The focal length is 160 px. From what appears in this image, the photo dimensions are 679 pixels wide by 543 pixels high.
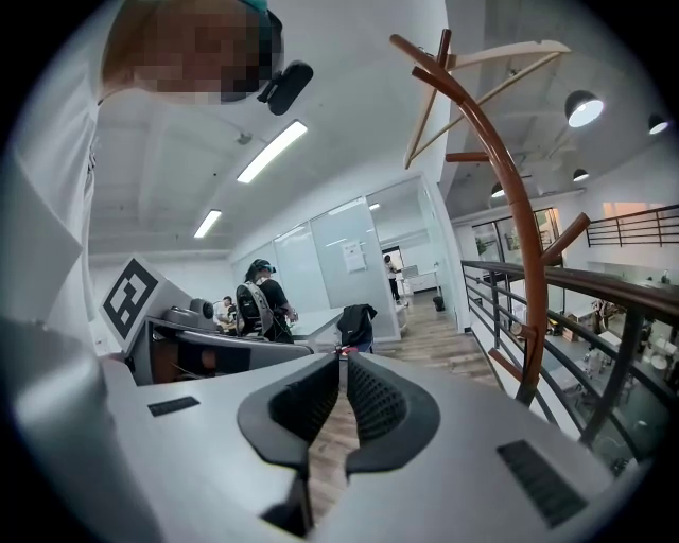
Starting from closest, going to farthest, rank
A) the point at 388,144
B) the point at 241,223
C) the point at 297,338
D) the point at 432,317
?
the point at 297,338 → the point at 388,144 → the point at 432,317 → the point at 241,223

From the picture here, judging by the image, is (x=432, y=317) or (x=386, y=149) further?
(x=432, y=317)

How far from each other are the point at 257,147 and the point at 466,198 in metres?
5.407

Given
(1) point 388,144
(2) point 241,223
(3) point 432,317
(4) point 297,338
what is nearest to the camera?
(4) point 297,338

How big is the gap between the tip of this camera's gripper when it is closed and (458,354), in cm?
221.5

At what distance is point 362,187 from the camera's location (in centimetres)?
254.4

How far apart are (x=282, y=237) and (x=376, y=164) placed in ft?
7.722

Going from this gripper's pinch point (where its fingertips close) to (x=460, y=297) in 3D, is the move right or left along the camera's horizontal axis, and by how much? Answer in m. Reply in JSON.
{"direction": "right", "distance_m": 1.674}

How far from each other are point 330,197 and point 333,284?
1.614 m

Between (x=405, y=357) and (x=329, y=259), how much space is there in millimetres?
1980

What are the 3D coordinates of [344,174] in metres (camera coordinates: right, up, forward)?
(0.019, 1.819, 2.659)

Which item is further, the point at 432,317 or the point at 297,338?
the point at 432,317

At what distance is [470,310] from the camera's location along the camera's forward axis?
7.132ft

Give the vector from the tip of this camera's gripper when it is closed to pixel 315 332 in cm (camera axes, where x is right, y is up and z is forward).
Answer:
(-27.2, -54.2, 145.0)

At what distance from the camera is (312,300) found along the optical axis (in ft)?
10.066

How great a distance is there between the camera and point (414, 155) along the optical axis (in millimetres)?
341

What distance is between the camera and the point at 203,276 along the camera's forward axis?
12.546 ft

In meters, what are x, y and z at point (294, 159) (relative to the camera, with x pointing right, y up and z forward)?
(-0.875, 2.050, 2.456)

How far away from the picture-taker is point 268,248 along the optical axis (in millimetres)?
3567

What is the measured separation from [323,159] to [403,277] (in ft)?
11.032

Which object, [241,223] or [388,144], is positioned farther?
[241,223]

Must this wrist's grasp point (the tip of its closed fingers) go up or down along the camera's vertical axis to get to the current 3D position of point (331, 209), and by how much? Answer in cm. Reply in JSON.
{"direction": "up", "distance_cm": 121.1}

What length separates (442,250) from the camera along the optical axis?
7.282 ft

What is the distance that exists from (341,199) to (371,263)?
4.152 feet

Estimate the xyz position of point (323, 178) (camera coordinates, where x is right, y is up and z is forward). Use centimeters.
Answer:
(-39.3, 185.9, 285.0)

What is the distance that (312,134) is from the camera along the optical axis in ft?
6.626

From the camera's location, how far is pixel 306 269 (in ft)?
10.153
